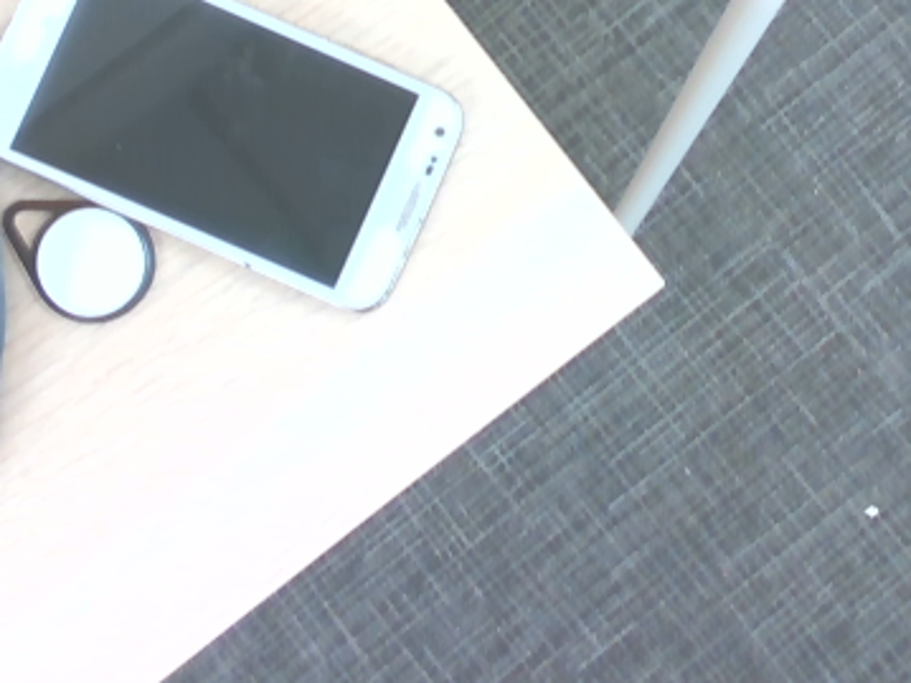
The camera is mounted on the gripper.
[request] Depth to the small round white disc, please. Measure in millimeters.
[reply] 430 mm
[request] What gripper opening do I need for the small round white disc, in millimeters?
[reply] 30 mm
